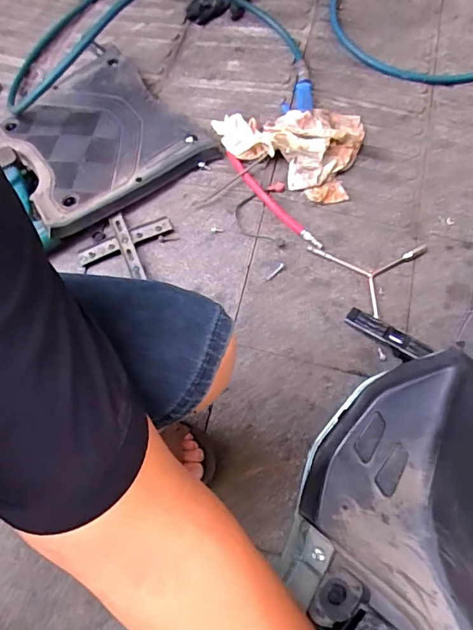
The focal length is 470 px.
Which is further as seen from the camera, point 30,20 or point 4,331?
point 30,20

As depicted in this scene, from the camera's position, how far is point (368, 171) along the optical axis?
94.0cm

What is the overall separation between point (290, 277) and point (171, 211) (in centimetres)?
26.6

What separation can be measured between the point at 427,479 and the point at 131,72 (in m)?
1.02

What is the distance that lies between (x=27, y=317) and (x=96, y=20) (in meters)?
1.25

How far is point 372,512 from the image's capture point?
0.36 metres

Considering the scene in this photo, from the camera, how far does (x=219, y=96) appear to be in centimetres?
103.3

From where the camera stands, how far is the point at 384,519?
36.1 centimetres

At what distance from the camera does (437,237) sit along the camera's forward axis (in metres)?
0.90

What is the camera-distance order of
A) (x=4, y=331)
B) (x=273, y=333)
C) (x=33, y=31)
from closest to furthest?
(x=4, y=331), (x=273, y=333), (x=33, y=31)

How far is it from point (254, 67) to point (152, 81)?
0.23m

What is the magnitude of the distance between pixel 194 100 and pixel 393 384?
84.2cm

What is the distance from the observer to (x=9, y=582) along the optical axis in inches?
26.76

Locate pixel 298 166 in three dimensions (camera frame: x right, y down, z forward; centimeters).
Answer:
(12.1, -28.9, 90.9)

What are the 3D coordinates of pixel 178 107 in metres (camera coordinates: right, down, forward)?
(-0.124, -0.443, 0.997)

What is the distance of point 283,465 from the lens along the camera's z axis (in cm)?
73.7

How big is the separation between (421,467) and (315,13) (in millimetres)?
1122

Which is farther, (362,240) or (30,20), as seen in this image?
(30,20)

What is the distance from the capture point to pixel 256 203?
35.10 inches

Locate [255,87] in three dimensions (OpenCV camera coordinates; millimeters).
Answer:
(42, -497, 1022)

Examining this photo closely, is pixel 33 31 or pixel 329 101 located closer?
pixel 329 101

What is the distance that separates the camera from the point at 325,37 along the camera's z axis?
106.7 centimetres

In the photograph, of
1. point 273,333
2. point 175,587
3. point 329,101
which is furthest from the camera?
point 329,101
